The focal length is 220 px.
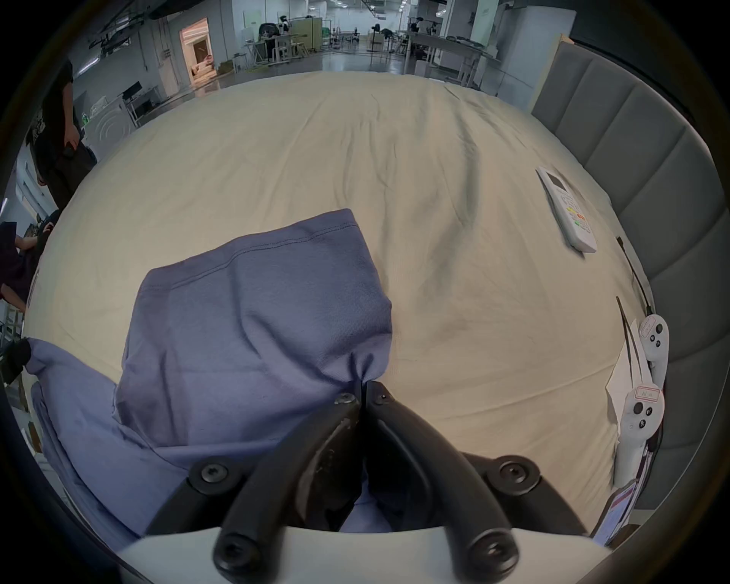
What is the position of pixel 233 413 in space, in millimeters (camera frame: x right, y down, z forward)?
(-81, 74, 103)

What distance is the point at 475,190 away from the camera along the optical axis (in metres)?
0.17

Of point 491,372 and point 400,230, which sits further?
point 400,230

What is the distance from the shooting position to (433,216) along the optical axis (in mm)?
150

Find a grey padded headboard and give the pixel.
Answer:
(653,165)

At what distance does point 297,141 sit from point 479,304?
0.23 meters

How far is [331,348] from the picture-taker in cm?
11.2

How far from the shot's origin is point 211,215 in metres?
0.14

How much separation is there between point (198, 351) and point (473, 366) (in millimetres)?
173

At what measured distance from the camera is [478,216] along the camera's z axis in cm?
15.5

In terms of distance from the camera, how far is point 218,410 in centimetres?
10.3

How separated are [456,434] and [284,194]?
201 millimetres

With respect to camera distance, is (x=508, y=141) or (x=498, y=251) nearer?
(x=498, y=251)

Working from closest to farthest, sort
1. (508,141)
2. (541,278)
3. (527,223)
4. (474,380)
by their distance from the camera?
(474,380) < (541,278) < (527,223) < (508,141)

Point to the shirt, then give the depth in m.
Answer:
(253,315), 0.118 m

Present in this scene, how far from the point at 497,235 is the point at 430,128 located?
0.18 metres

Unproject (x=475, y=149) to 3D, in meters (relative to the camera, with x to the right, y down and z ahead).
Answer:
(0.136, -0.176, 0.205)

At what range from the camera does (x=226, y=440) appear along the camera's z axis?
0.317 feet

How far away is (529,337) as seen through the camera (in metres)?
0.12
